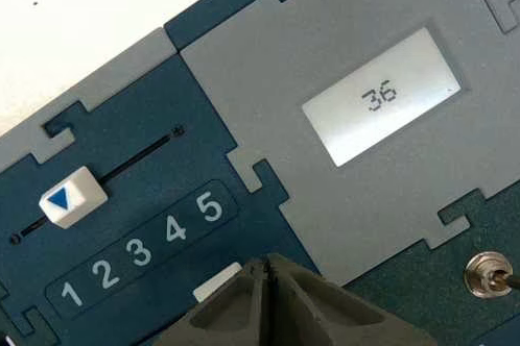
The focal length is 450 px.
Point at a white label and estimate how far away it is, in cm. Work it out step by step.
Pixel: (404, 81)
Endpoints: (319, 136), (443, 58)
Span in the image = sqrt((443 - 319)**2 + (136 - 58)**2) = 146 px
Physical span ~ 4.9 cm
Depth = focal length * physical span / span in the image = 450 * 4.9 / 146 = 15.1 cm
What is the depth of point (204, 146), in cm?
15.6
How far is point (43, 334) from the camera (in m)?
0.166
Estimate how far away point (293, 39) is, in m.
0.150
